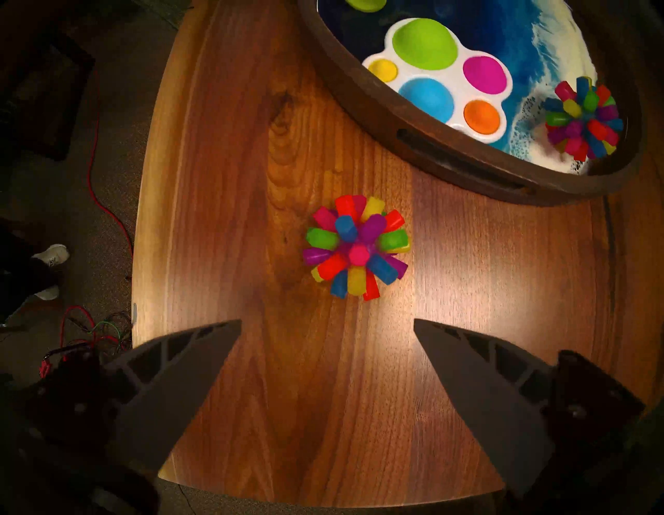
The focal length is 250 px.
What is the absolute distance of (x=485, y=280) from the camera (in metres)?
0.20

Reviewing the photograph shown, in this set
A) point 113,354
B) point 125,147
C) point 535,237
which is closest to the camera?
point 535,237

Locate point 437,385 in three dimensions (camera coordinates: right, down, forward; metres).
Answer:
(0.094, 0.111, 0.203)

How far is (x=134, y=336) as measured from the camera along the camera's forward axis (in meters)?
0.22

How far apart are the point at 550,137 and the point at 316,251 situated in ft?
0.73

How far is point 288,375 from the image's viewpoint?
0.21 m

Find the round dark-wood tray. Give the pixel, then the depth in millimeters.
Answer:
(423, 136), 167 millimeters

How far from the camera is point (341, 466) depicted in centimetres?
20.4

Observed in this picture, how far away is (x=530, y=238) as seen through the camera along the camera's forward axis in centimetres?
20.3

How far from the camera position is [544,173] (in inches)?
6.21

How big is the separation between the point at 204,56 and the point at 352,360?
340 millimetres

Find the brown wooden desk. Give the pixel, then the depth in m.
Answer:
(222, 150), 0.226 m

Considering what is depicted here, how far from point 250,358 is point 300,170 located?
172mm

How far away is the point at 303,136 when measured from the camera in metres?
0.22

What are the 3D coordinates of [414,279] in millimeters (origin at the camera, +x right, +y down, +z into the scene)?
(73, 21, 209)

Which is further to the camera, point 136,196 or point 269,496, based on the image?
point 136,196

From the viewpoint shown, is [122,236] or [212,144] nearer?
[212,144]

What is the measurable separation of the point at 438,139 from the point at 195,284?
22.9cm

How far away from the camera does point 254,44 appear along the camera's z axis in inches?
9.09
